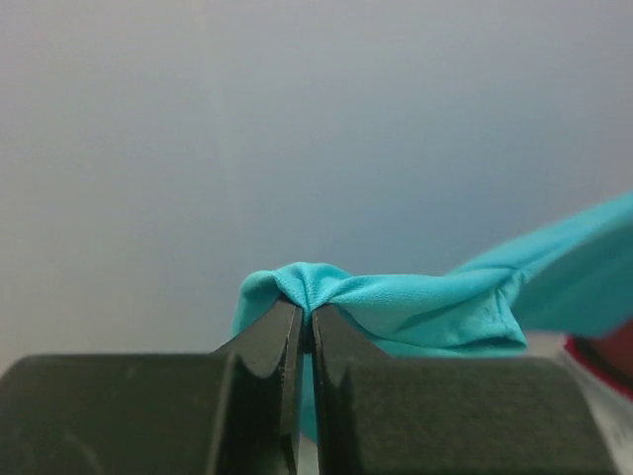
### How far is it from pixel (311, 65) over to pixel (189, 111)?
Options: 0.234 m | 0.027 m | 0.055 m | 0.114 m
0.114 m

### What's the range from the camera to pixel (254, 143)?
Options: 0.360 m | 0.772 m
0.360 m

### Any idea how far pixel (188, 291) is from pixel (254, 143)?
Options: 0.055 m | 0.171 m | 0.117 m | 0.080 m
0.171 m

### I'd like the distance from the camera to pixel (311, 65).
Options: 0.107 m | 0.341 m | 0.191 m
0.341 m

